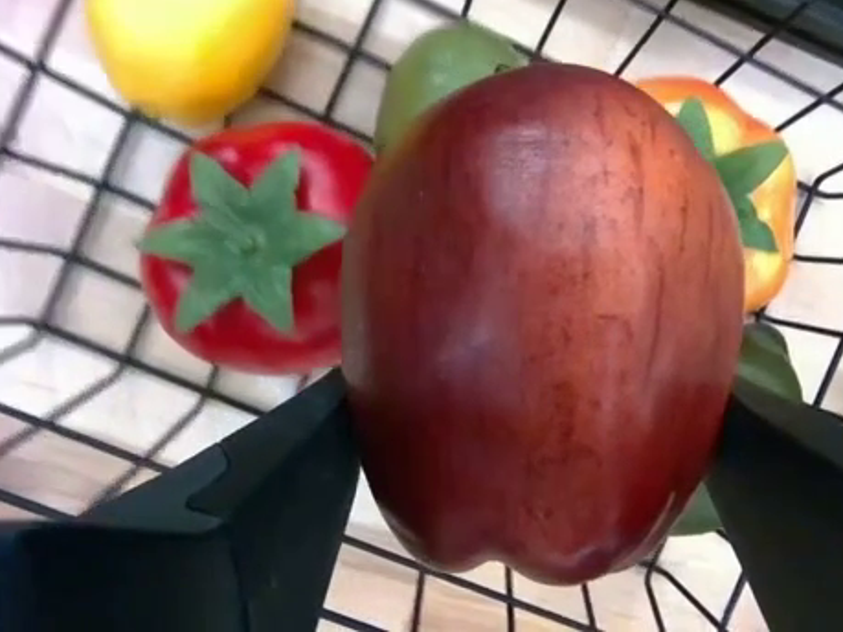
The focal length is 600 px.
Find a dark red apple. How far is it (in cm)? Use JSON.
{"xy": [544, 320], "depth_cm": 7.1}
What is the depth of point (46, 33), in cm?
19.4
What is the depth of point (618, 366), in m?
0.072
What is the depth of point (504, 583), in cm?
21.6
